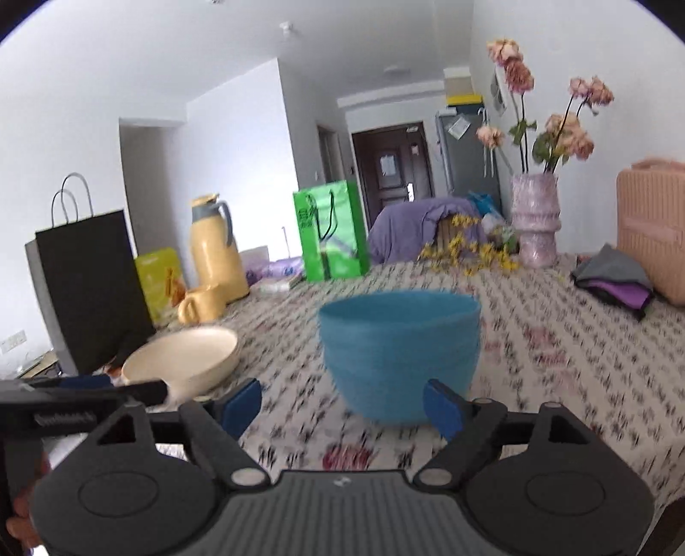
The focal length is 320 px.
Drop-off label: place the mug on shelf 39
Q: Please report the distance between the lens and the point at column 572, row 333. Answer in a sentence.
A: I'd estimate 36.7 cm.
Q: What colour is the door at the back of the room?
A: Dark brown
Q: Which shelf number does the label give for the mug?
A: Shelf 39
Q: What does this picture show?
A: It shows a gripper in front of a cloth-covered table with various household items on it, inside a room with white walls.
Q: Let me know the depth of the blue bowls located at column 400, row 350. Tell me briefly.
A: Around 22.0 cm.
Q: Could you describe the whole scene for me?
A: A table with a patterned floral cloth holds bowls, a jug, a mug, bags and a vase of flowers in a white-walled room. A dark gripper reaches in from the bottom of the view, and a dark brown door is visible in the background.
